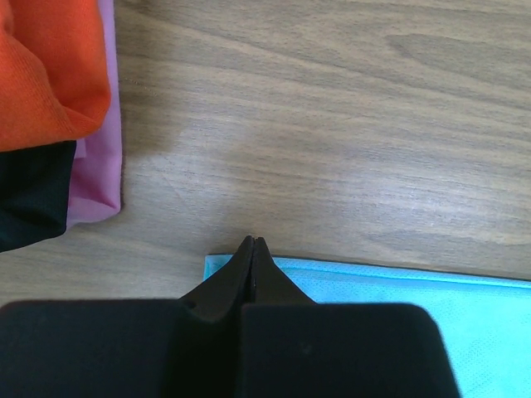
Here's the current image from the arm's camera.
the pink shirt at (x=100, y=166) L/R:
Left.
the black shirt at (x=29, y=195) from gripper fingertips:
0.09m.
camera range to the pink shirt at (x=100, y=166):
0.15m.
